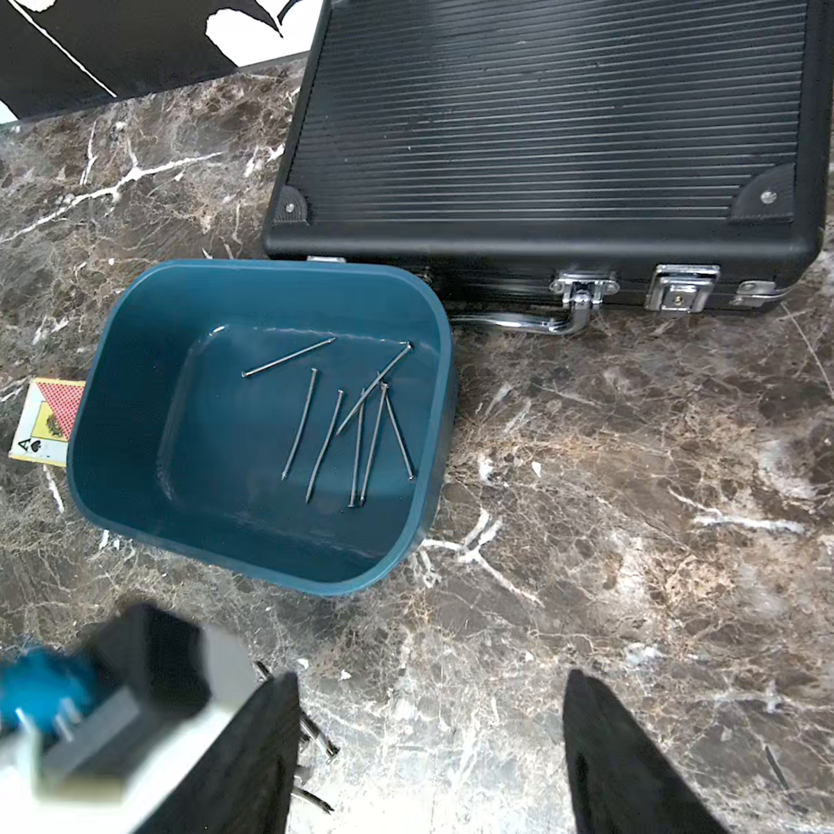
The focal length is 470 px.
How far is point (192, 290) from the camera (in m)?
0.322
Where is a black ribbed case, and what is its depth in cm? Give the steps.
Location: (517, 140)
Edges: (287, 143), (827, 155)
Size in pixels = sqrt((827 - 287)**2 + (155 - 143)**2) = 540 px
True size ~ 28.8 cm
Distance from the camera = focal length * true size / size in pixels = 470 * 28.8 / 540 = 25.1 cm
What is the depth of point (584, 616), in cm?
24.9
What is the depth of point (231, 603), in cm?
31.5
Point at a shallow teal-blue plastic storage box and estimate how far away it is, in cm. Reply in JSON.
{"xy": [183, 432], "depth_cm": 35.5}
